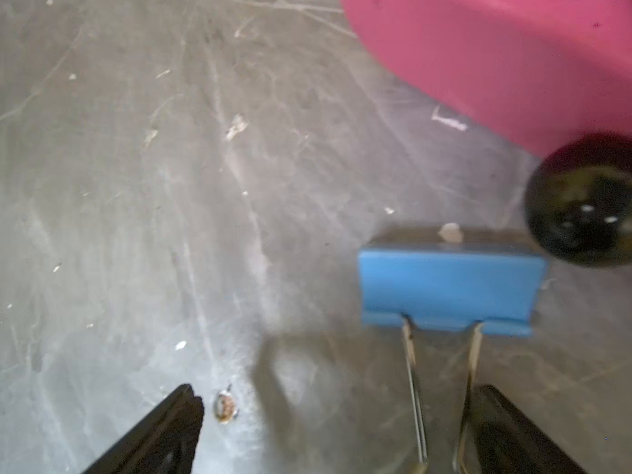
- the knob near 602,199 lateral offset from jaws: Right 6.0 centimetres.
